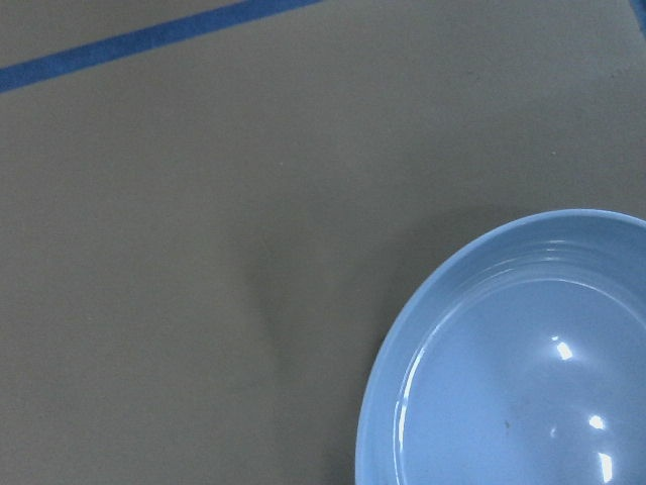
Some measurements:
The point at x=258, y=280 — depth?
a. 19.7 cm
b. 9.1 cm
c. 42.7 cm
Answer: a
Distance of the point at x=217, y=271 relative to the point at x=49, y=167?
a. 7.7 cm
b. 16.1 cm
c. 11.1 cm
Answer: a
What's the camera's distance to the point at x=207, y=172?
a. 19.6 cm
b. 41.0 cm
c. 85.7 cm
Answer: a
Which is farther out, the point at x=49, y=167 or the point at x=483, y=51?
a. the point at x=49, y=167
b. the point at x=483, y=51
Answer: b
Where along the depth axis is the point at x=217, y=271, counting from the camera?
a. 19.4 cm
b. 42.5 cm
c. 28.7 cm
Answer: a
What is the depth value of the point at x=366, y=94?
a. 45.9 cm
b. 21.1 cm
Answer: b
